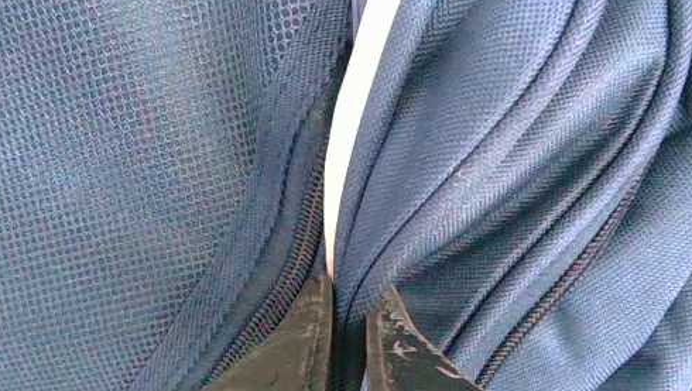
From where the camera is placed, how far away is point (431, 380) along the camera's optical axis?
8.4 cm

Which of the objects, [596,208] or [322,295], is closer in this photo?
[322,295]

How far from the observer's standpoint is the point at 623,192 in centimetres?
15.3

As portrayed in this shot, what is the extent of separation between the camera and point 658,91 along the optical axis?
0.483 ft

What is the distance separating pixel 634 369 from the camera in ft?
0.560

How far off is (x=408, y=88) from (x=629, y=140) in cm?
5.6

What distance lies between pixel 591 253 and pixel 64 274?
0.134m

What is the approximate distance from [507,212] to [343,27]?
0.191 feet

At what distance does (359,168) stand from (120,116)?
59 millimetres

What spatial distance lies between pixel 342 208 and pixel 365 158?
12 mm

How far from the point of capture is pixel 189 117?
0.492 feet

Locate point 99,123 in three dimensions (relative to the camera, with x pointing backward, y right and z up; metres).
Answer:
(-0.149, -0.060, 0.017)

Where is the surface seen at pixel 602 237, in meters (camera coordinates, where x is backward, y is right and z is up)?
(-0.155, 0.065, -0.011)

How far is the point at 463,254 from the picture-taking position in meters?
0.148

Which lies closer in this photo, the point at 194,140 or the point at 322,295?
the point at 322,295

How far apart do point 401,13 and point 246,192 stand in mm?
56

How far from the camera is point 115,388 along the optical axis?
16.4 centimetres

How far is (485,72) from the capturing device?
135 mm

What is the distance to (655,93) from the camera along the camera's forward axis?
14.8cm

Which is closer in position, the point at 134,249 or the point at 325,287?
the point at 325,287

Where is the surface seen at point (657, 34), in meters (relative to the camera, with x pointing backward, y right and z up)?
(-0.143, 0.073, 0.038)
